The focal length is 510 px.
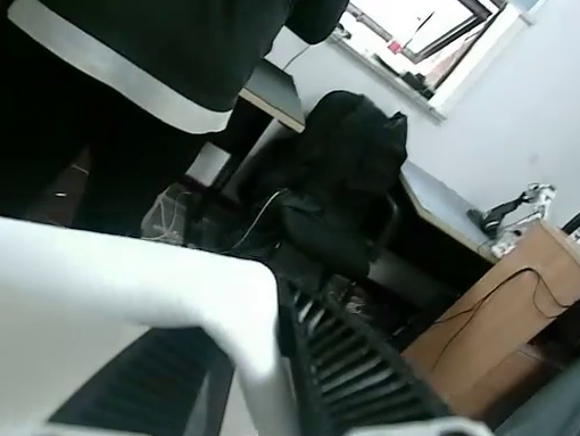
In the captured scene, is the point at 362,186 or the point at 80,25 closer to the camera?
the point at 80,25

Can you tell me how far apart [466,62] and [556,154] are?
0.697 meters

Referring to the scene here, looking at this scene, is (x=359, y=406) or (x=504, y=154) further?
(x=504, y=154)

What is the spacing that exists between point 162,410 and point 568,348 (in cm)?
208.7

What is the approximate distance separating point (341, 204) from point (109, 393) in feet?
6.625

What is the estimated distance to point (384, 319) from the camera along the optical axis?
252.0 centimetres

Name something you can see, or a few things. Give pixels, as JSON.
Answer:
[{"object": "white shirt", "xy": [82, 269]}]

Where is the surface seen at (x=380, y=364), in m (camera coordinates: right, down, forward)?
(0.018, 0.028, 0.100)

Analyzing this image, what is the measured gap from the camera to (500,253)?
198.6 centimetres

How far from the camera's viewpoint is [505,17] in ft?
7.363

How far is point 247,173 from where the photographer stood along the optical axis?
2265mm

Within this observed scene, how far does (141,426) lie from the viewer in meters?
0.083

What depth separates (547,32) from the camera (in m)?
2.276

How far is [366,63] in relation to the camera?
230.2 cm

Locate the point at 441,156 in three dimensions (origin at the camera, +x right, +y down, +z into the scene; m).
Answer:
(0.756, -0.306, 2.544)

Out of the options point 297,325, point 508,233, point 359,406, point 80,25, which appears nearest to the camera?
point 359,406

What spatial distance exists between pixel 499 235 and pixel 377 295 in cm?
63.7

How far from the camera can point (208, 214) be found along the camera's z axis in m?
2.363
